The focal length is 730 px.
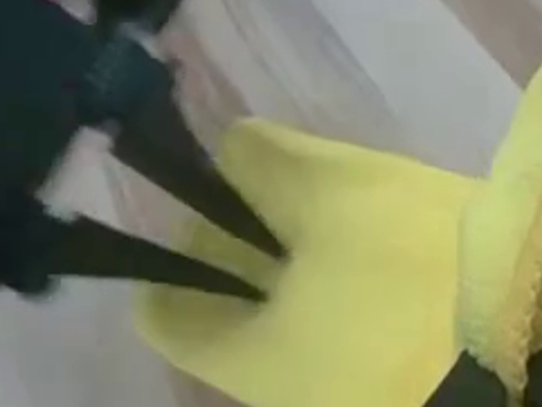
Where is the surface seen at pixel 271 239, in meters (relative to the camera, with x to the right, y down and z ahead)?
(0.001, 0.013, 0.272)

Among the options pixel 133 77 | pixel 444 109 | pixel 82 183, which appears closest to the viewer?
pixel 133 77

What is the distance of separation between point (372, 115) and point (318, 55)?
5.1 cm

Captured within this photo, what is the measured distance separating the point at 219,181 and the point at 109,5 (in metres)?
0.064

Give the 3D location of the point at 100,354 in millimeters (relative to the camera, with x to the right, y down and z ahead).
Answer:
(-69, 63, 322)

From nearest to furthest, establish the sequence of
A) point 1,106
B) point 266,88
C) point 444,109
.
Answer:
point 1,106 < point 444,109 < point 266,88

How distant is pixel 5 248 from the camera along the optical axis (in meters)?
0.225

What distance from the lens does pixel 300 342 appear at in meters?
0.256

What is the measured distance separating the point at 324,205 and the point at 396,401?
0.081 metres

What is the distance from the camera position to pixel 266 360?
10.26 inches

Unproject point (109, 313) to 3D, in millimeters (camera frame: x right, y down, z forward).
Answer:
(-67, 48, 331)

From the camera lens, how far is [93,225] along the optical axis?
235 mm

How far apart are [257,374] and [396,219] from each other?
74mm

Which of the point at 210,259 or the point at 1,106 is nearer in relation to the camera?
the point at 1,106

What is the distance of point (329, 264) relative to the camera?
0.864 ft

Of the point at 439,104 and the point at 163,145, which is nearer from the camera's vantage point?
the point at 163,145

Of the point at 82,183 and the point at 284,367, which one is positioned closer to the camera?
the point at 284,367

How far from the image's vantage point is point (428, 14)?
0.310m

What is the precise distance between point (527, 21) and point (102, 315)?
0.216 meters

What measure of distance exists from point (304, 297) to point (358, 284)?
0.021m

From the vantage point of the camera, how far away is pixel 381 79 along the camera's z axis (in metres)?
0.307

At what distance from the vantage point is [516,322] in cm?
9.2

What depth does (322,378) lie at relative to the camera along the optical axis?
24.5cm
